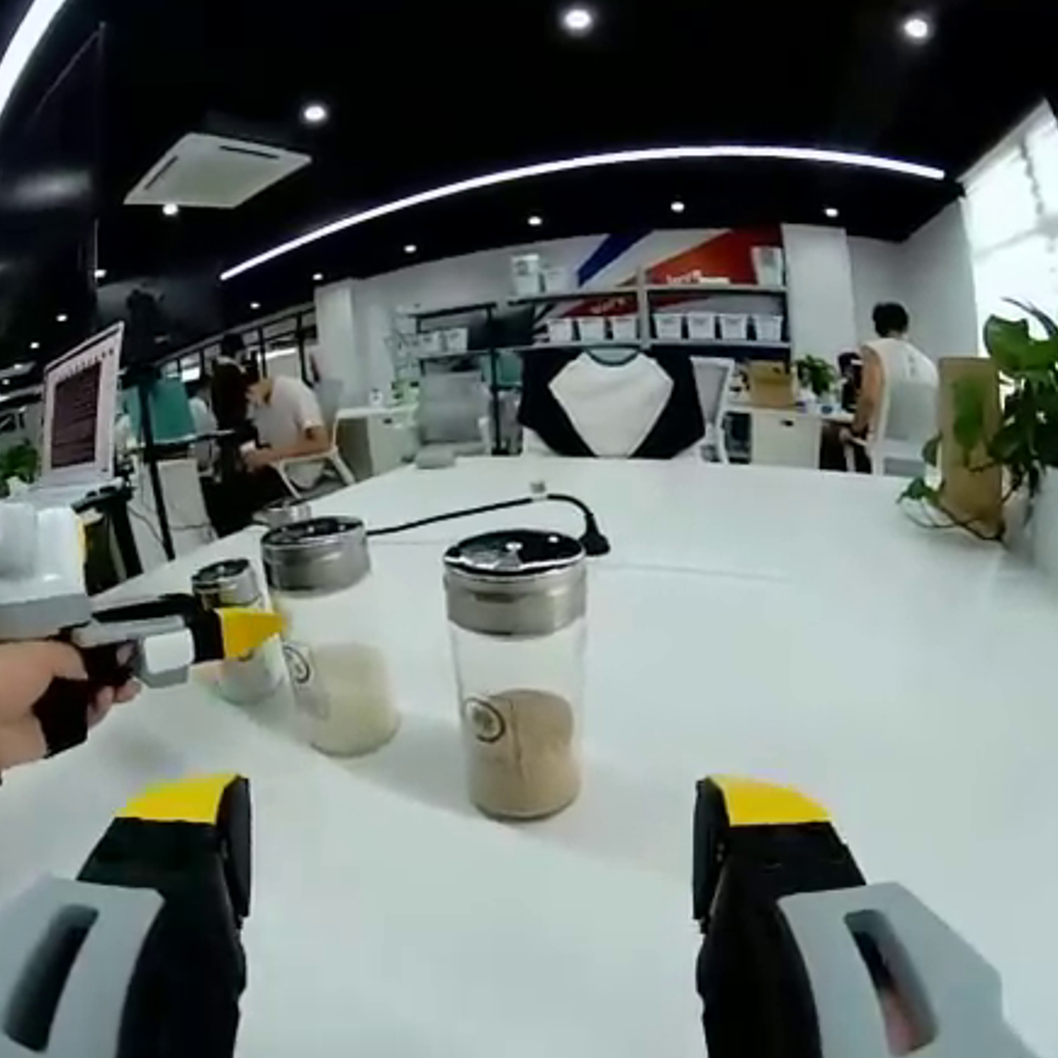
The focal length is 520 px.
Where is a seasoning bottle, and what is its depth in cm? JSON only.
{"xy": [511, 580], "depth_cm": 17.2}
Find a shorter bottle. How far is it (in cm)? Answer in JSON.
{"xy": [224, 584], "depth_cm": 28.2}
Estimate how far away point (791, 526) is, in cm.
55.1
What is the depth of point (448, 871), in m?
0.18
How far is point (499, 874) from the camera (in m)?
0.18
